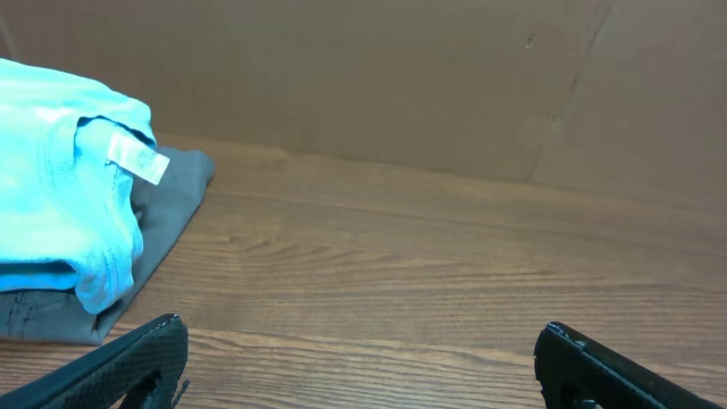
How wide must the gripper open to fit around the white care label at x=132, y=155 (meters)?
0.027 meters
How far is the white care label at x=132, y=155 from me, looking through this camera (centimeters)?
30.4 centimeters
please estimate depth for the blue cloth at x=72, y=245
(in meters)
0.229 meters
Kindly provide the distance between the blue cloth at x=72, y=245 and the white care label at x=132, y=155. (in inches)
4.0 inches
